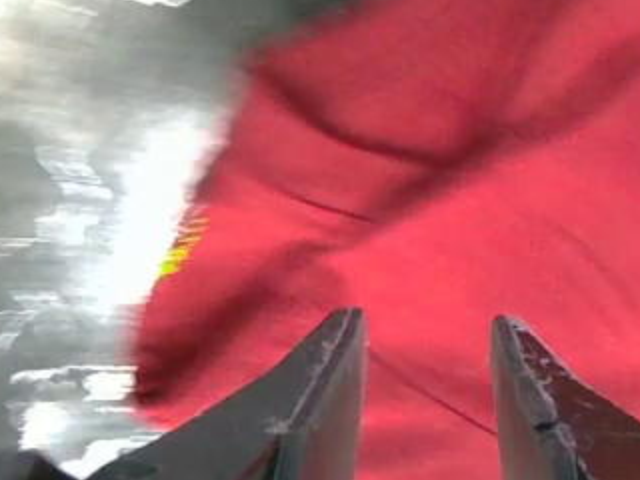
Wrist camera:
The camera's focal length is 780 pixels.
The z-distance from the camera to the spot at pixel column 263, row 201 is 20 centimetres.
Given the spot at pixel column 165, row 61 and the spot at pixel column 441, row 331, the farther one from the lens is the spot at pixel column 441, row 331.
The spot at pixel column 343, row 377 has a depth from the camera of 11 centimetres.
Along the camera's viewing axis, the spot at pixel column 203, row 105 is 19 centimetres out.
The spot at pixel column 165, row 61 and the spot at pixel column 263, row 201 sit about 4 centimetres from each other.
